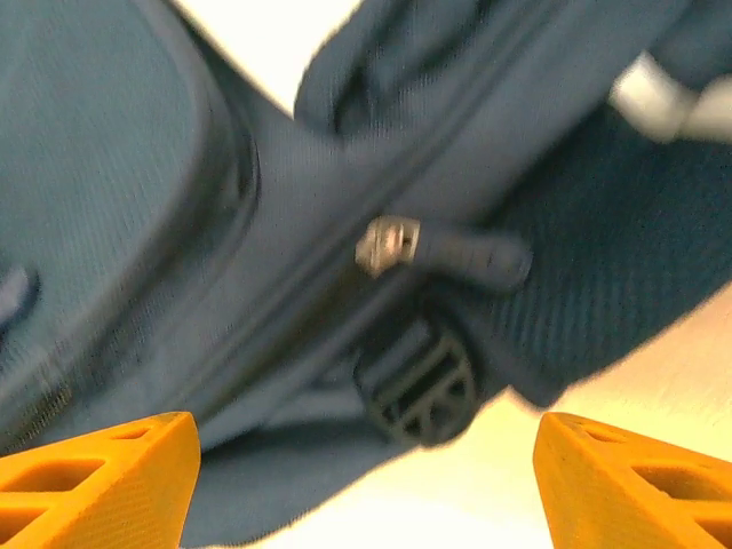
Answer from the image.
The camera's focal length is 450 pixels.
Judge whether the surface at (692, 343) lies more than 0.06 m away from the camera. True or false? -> true
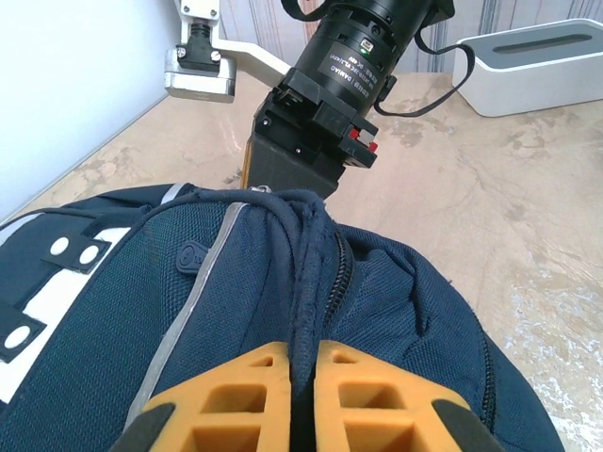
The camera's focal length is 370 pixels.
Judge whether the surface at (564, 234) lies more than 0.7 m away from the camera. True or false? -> false
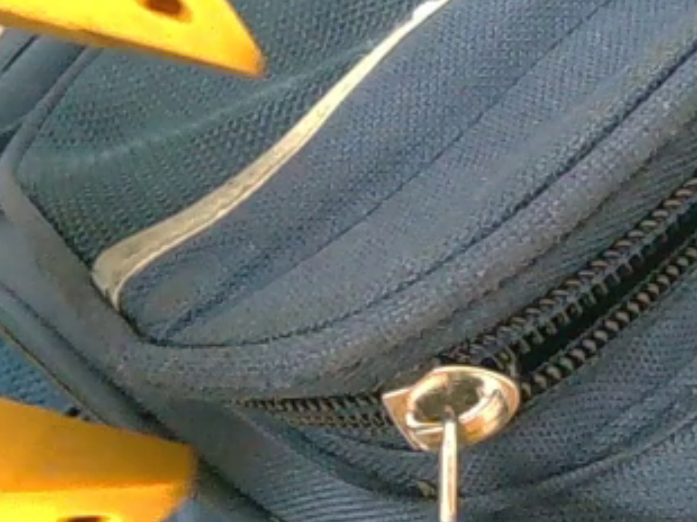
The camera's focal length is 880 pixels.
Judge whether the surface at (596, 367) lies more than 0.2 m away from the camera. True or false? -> false
